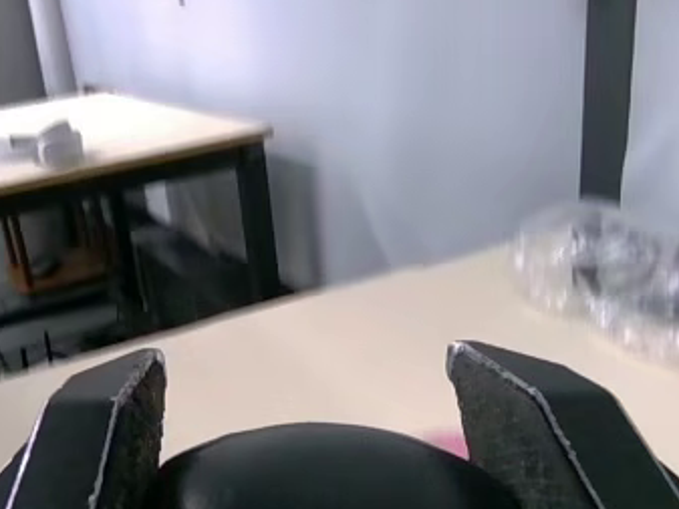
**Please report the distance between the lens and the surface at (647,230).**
77.2 cm

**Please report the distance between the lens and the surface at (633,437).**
7.1 cm

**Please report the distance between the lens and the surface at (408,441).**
8.3 cm

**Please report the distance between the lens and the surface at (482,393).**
8.9 cm

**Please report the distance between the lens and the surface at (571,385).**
7.8 cm

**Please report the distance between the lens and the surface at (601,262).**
77.1 cm

